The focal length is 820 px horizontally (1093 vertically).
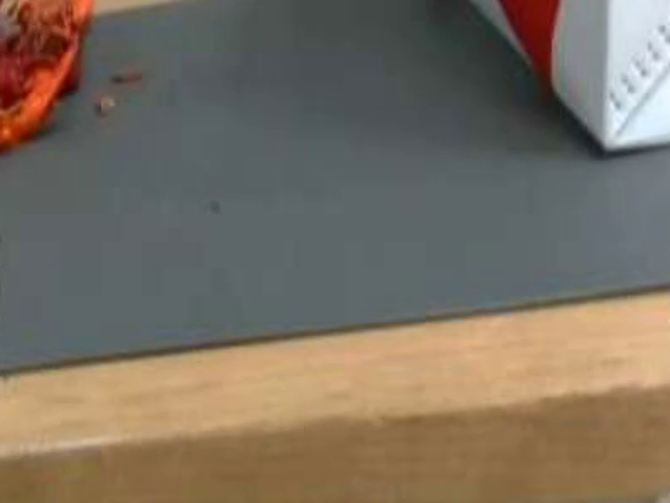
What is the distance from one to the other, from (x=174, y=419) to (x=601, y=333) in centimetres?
9.4

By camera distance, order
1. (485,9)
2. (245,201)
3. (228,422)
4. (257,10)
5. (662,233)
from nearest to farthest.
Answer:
(228,422) → (662,233) → (245,201) → (485,9) → (257,10)

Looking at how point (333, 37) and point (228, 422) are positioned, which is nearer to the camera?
point (228, 422)

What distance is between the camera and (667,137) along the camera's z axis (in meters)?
0.253

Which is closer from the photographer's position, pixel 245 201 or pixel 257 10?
pixel 245 201

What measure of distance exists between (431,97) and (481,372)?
163mm

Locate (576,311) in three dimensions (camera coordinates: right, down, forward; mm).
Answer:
(54, 10, 189)

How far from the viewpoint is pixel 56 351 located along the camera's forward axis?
0.661ft

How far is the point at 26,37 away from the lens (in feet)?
1.356

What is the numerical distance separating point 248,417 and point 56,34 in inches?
11.58

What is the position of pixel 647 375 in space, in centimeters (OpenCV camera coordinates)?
(6.2, 1.8, 16.7)

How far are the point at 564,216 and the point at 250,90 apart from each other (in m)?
0.182

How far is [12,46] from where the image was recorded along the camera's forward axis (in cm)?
40.9

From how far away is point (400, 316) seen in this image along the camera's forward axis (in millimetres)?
195

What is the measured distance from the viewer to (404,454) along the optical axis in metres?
0.170

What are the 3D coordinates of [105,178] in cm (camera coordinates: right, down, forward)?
(-8.7, -2.1, 29.9)

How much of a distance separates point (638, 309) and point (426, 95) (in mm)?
153

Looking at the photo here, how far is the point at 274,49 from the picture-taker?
0.421m

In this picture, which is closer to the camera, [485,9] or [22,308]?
[22,308]

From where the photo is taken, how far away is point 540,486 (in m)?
0.171

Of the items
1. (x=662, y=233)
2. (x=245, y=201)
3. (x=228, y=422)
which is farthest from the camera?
(x=245, y=201)

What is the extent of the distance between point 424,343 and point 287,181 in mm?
100

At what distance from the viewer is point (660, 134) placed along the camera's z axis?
0.830 ft
